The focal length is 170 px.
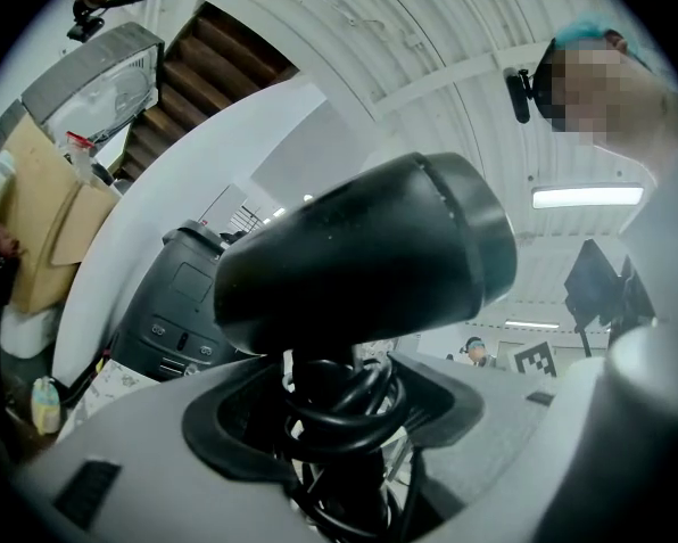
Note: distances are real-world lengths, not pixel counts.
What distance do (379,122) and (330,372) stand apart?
1.652 metres

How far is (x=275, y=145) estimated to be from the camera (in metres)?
2.270

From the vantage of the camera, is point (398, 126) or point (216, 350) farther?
point (398, 126)

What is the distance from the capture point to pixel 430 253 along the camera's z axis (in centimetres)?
6.1

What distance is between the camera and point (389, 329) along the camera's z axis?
77 millimetres

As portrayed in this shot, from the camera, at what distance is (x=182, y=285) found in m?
0.562

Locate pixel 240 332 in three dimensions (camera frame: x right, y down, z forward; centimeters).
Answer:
(-6.2, 3.9, 9.6)

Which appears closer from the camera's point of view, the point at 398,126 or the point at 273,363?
the point at 273,363

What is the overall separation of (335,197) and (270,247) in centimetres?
4.1

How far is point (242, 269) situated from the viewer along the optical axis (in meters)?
0.090

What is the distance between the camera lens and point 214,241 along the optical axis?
0.612 metres

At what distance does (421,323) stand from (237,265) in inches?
4.08

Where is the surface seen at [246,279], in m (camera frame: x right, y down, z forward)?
(-0.051, 0.004, 0.088)

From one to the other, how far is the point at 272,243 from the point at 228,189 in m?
2.216

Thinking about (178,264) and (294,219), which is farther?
(178,264)

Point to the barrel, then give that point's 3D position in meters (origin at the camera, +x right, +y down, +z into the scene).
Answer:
[361,252], at (0.009, -0.008, 0.068)

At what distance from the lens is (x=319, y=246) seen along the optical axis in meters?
0.074

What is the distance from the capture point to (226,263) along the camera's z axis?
0.096m
